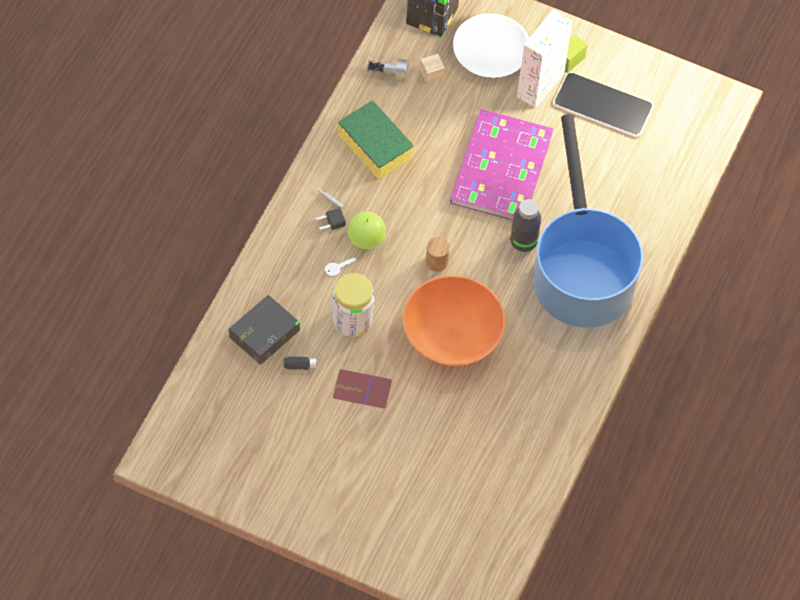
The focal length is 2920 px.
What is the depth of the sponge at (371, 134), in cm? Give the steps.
True span: about 11.9 cm
Opposite edges: (352, 113), (399, 165)
Span in the image = sqrt((399 - 352)^2 + (165 - 113)^2) = 70 px
Distance from the camera = focal length * true span / span in the image = 2920 * 11.9 / 70 = 496.4 cm
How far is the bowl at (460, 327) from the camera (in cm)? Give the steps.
True span: about 15.5 cm
Opposite edges: (419, 286), (487, 354)
Span in the image = sqrt((487 - 419)^2 + (354 - 286)^2) = 96 px
Distance from the camera = focal length * true span / span in the image = 2920 * 15.5 / 96 = 471.5 cm
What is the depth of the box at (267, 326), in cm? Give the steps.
True span: about 9.5 cm
Opposite edges: (243, 348), (286, 310)
Span in the image = sqrt((286 - 243)^2 + (348 - 310)^2) = 57 px
Distance from the camera = focal length * true span / span in the image = 2920 * 9.5 / 57 = 486.7 cm
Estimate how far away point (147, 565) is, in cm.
531.8
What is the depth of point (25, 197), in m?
5.70
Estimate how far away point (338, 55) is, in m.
5.89
